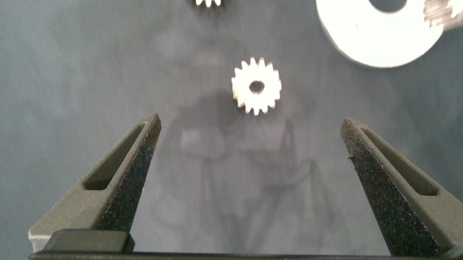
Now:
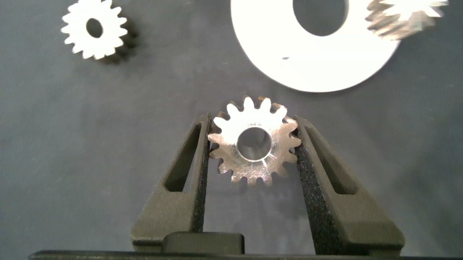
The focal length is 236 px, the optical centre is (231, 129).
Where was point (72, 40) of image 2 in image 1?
out of view
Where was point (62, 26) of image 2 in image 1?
out of view
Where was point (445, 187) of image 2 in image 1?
[454, 160]
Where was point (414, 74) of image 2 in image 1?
[448, 61]
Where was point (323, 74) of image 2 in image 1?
[380, 48]
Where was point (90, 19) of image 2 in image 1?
out of view
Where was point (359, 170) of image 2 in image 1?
[391, 136]
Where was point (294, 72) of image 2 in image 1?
[357, 43]
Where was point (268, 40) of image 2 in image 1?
[341, 11]
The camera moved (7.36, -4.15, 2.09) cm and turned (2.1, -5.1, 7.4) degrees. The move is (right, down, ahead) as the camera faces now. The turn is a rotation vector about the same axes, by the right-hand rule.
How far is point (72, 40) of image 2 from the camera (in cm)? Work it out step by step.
In image 1: out of view, so can't triangulate
Depth by eye ~ 16.1 cm
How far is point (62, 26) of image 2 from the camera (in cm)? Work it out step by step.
In image 1: out of view, so can't triangulate
Depth by eye ~ 18.3 cm
